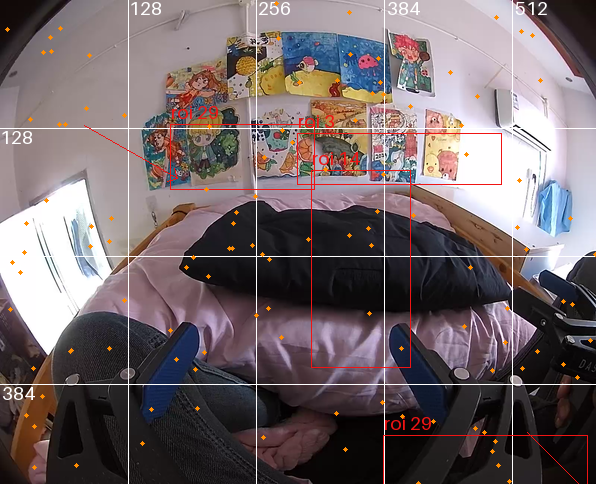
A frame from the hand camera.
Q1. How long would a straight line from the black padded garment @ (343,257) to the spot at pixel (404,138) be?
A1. 0.981 m

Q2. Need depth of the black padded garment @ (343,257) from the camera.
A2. 0.267 m

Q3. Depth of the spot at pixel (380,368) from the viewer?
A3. 0.265 m

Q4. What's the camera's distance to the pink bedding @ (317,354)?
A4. 0.266 m

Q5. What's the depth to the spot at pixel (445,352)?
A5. 0.270 m

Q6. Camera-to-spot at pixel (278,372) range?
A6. 0.265 m

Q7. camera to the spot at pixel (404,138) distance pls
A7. 0.905 m

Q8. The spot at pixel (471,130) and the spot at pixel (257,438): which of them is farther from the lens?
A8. the spot at pixel (471,130)

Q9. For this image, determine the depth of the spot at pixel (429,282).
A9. 0.271 m

